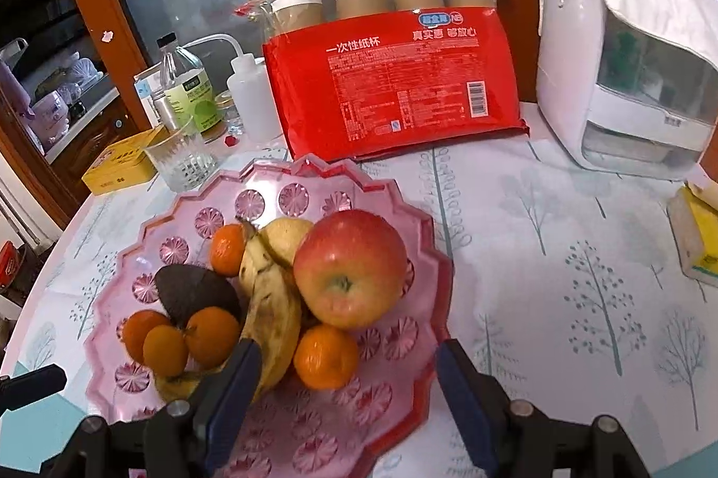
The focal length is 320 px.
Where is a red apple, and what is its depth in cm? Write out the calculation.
Position in the image: (348, 268)
Endpoints: (304, 299), (399, 236)
Size in the image = √((399 − 304)² + (299 − 236)²) = 114 px
True size ≈ 6.4 cm
Distance from the camera = focal length × true size / size in the image = 320 × 6.4 / 114 = 18.0 cm
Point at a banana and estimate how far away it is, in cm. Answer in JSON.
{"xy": [272, 323], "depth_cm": 17.4}
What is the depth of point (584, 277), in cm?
22.6
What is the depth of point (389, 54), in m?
0.273
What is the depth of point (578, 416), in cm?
16.5
